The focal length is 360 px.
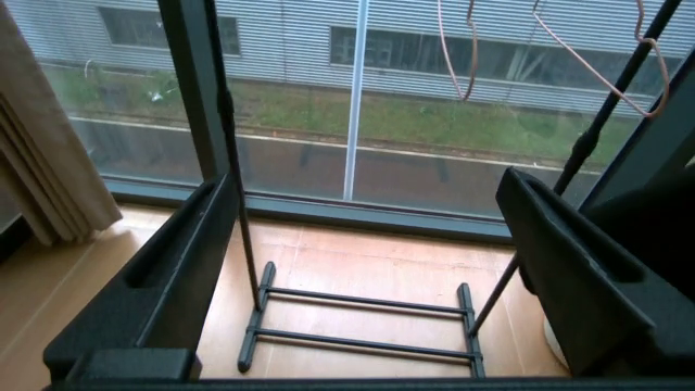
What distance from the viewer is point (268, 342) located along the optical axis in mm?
1167

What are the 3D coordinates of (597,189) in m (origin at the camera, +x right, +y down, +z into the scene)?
(0.999, -0.015, 1.376)

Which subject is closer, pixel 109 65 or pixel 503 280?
pixel 503 280

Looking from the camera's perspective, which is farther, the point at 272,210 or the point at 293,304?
the point at 272,210

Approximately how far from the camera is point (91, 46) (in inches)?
47.95

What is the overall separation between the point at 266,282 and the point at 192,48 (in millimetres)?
813

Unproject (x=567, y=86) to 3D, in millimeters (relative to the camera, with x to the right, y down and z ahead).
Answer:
(721, -345, 1131)

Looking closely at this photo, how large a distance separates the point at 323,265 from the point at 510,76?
933 mm

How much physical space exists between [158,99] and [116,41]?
0.221 metres

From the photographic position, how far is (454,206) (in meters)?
1.528

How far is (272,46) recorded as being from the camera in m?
1.148

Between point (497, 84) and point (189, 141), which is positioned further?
point (189, 141)

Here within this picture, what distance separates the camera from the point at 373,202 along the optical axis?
61.22 inches

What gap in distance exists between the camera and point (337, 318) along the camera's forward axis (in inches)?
48.39

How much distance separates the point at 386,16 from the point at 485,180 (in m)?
0.745

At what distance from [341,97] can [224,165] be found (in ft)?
1.719

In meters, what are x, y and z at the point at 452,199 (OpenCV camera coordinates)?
(0.461, 0.024, 1.501)

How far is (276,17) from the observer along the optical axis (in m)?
1.091

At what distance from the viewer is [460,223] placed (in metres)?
1.509

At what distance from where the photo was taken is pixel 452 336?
1200 millimetres

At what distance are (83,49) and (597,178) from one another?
1952 mm
